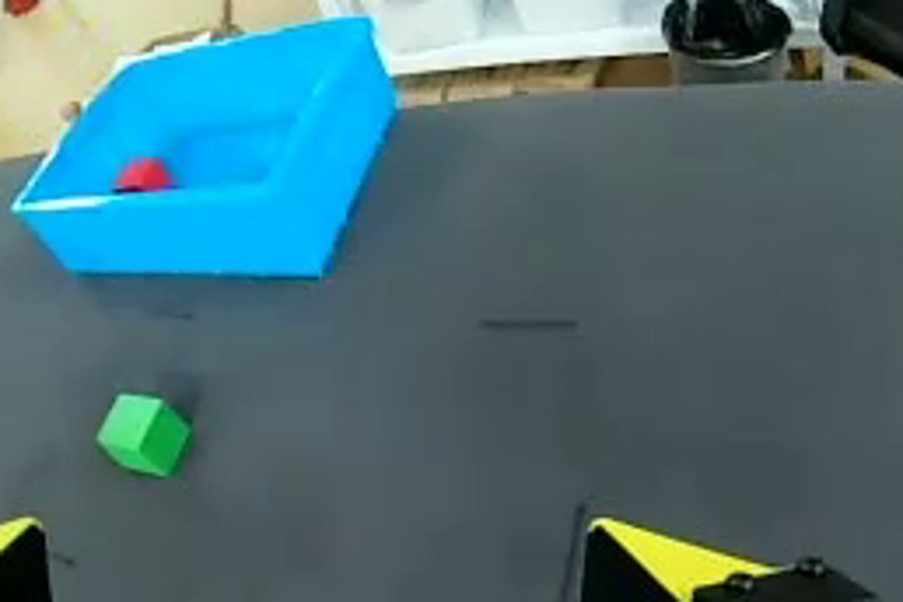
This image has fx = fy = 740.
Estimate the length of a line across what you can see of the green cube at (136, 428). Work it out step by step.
True size ≈ 4.5 cm
Opposite edges: (110, 413), (185, 458)
Apparent size = √((185 − 110)² + (458 − 413)²) = 87 px
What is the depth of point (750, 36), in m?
1.206
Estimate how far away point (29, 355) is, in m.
0.475
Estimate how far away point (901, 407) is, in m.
0.234
